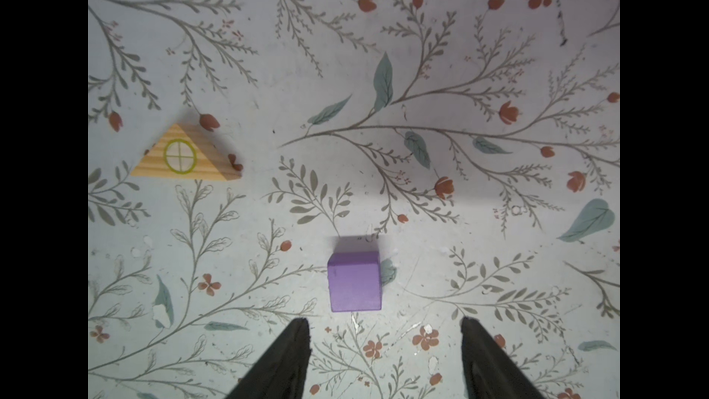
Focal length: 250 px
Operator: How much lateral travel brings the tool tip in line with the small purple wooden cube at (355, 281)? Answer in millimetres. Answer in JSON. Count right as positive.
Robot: {"right_mm": -16}
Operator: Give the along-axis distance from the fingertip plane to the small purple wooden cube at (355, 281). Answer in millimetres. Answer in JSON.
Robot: {"estimate_mm": 47}
